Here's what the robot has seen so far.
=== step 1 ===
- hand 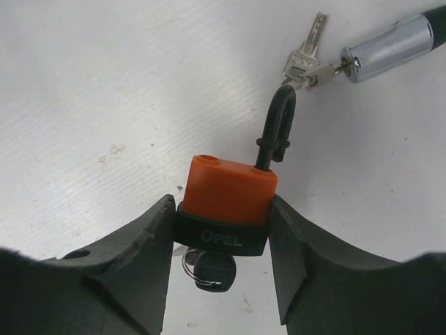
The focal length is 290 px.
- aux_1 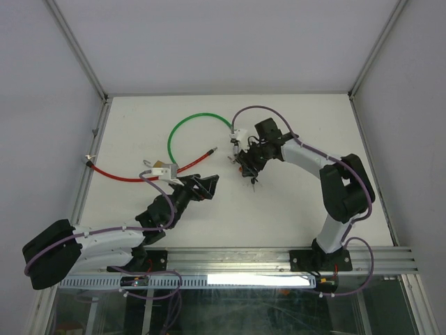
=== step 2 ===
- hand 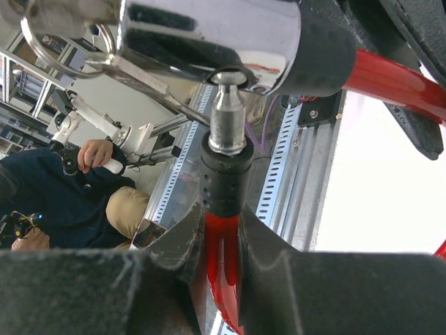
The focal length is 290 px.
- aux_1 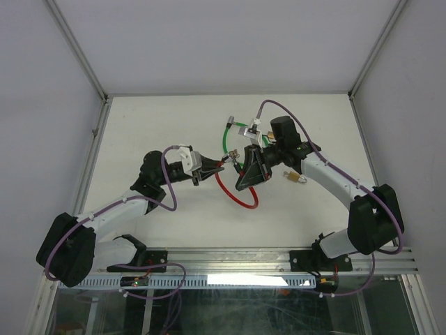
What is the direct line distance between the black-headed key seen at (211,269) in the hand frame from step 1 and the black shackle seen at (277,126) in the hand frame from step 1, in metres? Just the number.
0.079
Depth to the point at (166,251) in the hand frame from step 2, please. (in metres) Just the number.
0.077
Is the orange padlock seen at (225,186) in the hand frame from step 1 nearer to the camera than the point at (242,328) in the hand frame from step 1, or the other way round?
orange padlock seen at (225,186) in the hand frame from step 1
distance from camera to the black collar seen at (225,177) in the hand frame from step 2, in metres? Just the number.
0.087
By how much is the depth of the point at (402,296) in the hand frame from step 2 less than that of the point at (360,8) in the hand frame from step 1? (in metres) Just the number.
0.129
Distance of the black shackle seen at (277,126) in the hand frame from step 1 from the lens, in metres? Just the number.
0.132
